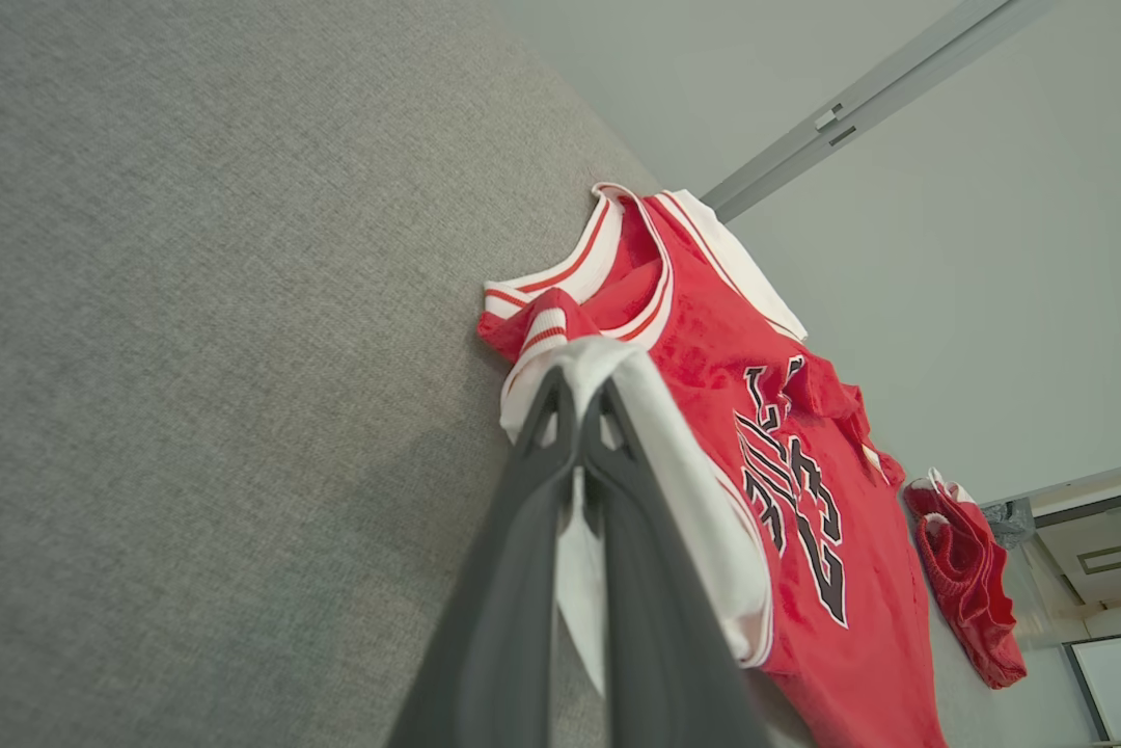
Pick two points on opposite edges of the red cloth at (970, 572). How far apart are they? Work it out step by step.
Real size ≈ 18.3 cm
Opposite edges: (931, 477), (1015, 682)
Size in pixels = √((1015 - 931)² + (682 - 477)²) = 222 px
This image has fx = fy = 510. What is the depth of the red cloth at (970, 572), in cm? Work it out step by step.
Distance = focal length · real size / size in pixels = 510 · 18.3 / 222 = 42.0 cm
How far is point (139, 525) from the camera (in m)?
0.111
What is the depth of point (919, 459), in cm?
103.3
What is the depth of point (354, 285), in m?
0.165
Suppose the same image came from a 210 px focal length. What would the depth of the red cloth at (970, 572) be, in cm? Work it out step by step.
Distance = focal length · real size / size in pixels = 210 · 18.3 / 222 = 17.3 cm
